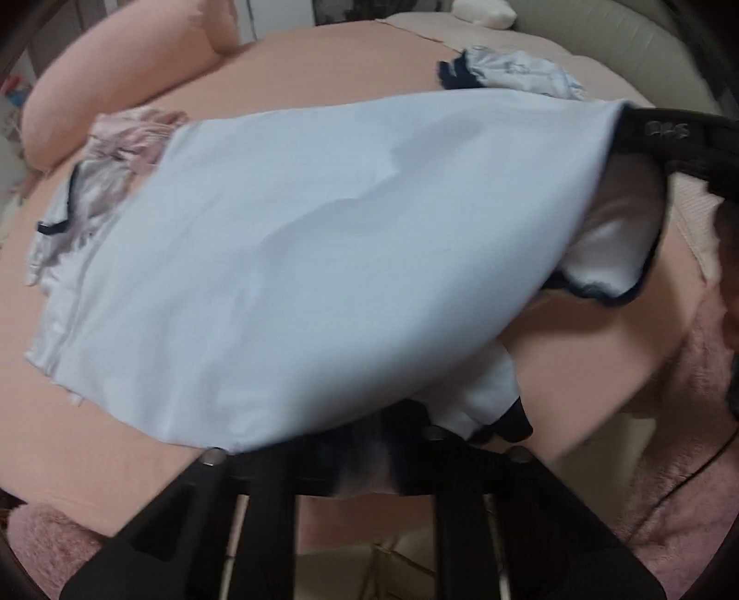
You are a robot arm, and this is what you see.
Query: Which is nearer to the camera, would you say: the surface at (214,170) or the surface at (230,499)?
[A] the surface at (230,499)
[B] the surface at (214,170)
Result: [A] the surface at (230,499)
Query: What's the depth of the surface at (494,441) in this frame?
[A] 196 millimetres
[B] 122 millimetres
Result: [B] 122 millimetres
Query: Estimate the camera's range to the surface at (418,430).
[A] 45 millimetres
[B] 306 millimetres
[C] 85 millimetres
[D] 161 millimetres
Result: [C] 85 millimetres
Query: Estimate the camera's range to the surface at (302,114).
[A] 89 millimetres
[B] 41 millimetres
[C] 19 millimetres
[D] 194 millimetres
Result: [D] 194 millimetres
